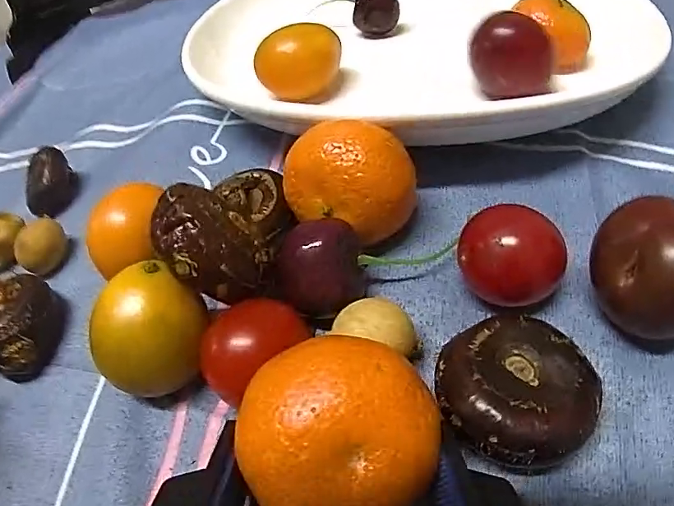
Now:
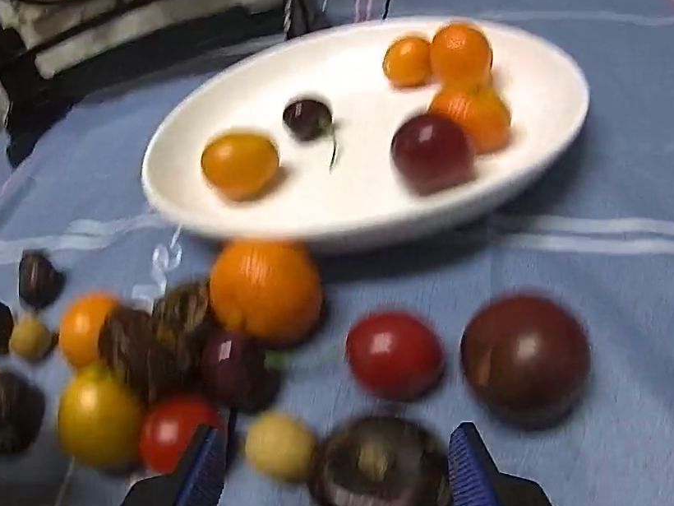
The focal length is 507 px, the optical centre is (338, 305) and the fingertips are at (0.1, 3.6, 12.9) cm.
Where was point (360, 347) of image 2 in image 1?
[480, 243]
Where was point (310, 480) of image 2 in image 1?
[434, 393]
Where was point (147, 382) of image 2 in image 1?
[220, 273]
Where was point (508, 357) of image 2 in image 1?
[655, 259]
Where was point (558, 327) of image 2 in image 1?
out of view
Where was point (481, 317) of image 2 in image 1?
[620, 215]
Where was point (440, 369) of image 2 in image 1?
[563, 273]
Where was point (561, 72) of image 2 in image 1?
[635, 3]
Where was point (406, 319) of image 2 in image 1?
[532, 214]
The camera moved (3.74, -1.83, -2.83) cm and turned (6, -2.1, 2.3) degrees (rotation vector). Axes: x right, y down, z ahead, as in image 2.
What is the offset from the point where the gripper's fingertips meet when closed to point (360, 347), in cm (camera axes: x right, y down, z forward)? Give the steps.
Match in image 1: (480, 243)
Lens distortion: small
With the camera's turn undone = (480, 243) rotated by (-6, 2.1, -2.3) degrees = (497, 290)
Shift in x = 497 − 360 = 137 px
Pixels from centre = 497 − 338 = 159 px
Depth = (focal length × move right − pixels from centre × move ahead) ÷ shift = (507 × 3.74 − 159 × (-2.83)) ÷ 137 = (1896.18 − (-449.97)) ÷ 137 = 2346.15 ÷ 137 = 17.1 cm
Right of the camera = (x − centre x) × depth ÷ focal length = (360 − 338) × 17.1 ÷ 507 = 0.7 cm
Down from the camera = (y − centre y) × depth ÷ focal length = (347 − 305) × 17.1 ÷ 507 = 1.4 cm
From the fingertips = (right, down, depth) − fingertips = (0.7, 1.4, 17.1) − (0.1, 3.6, 12.9) = (0.6, -2.2, 4.2) cm
Between the fingers? no
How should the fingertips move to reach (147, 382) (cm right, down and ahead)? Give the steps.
Match in image 1: (220, 273)
Lens distortion: too large to triangulate
Depth ≈ 16.2 cm
Right of the camera ≈ -6.5 cm
Down from the camera ≈ 2.6 cm
From the fingertips = (right, down, depth) − fingertips = (-6.5, 2.6, 16.2) − (0.1, 3.6, 12.9) = (-6.6, -1.0, 3.3) cm
Between the fingers? no
